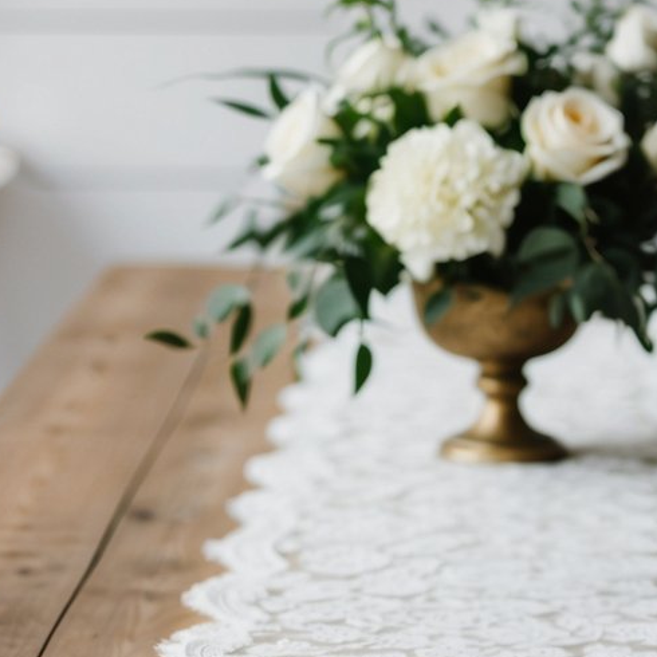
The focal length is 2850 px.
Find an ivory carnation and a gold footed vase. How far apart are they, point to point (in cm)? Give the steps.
Ivory carnation: pixel (445, 196), depth ≈ 189.2 cm
Gold footed vase: pixel (499, 366), depth ≈ 204.1 cm
Gap in the image plane ≈ 11.8 cm
Depth gap = 204.1 - 189.2 = 14.9 cm
Distance = sqrt(gap in the image plane^2 + depth gap^2) = sqrt(11.8^2 + 14.9^2) = 19.0 cm
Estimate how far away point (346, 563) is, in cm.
182.9
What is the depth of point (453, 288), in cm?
198.5
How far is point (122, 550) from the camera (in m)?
1.866
